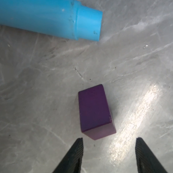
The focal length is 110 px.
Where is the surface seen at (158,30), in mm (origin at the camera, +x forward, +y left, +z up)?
(107, -79, 58)

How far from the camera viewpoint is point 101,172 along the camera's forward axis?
14.4 cm

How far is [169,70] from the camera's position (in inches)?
4.38

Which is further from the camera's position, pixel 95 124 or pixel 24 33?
pixel 24 33

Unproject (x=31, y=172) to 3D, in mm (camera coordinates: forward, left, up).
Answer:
(156, 63, -96)

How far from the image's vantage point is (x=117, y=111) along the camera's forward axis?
128 mm

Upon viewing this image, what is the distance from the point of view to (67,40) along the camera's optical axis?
12.4cm

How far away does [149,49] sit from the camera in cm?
11.1

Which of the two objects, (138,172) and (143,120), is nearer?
(138,172)

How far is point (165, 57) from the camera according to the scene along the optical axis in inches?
4.32

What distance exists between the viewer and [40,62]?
0.132 meters

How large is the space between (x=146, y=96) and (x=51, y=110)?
0.111m

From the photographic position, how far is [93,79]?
0.126 meters

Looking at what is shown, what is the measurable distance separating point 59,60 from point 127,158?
0.447 ft

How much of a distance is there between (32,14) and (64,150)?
13.5cm

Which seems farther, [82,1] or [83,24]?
[82,1]

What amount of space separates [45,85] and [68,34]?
2.44 inches
